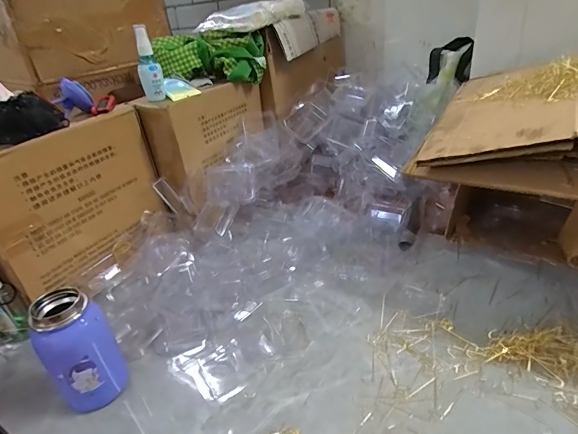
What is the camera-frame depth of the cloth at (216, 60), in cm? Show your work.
Edges: (155, 57), (265, 57)
Real span parallel to the image plane: about 22.0 cm
Span in the image = 265 - 155 = 110 px
Focal length: about 380 px
Distance from the camera = focal length * real span / span in the image = 380 * 22.0 / 110 = 76.0 cm
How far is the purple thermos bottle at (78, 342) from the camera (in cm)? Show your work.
Edges: (47, 292), (104, 406)
Real span parallel to the image plane: about 14.7 cm
Span in the image = sqrt((104 - 47)^2 + (406 - 292)^2) = 127 px
Distance from the camera = focal length * real span / span in the image = 380 * 14.7 / 127 = 44.0 cm
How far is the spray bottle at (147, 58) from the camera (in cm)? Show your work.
Edges: (138, 24), (157, 101)
Real span parallel to the image plane: about 13.5 cm
Span in the image = sqrt((157 - 138)^2 + (101 - 24)^2) = 79 px
Distance from the camera = focal length * real span / span in the image = 380 * 13.5 / 79 = 64.9 cm
